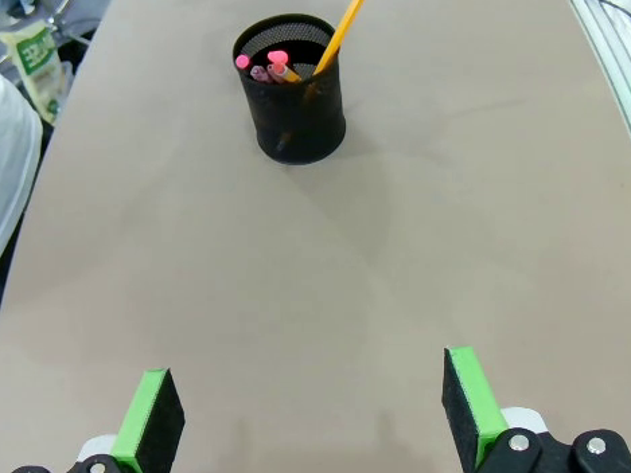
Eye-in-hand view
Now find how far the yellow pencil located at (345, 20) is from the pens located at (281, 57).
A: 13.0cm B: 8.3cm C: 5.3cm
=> C
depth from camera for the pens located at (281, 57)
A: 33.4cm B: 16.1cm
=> A
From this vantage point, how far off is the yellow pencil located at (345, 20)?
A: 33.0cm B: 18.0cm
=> A
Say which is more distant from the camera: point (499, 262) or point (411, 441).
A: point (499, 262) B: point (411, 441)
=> A
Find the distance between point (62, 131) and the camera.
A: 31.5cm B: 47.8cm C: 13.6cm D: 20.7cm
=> B
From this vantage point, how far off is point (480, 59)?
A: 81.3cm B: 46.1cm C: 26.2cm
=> B
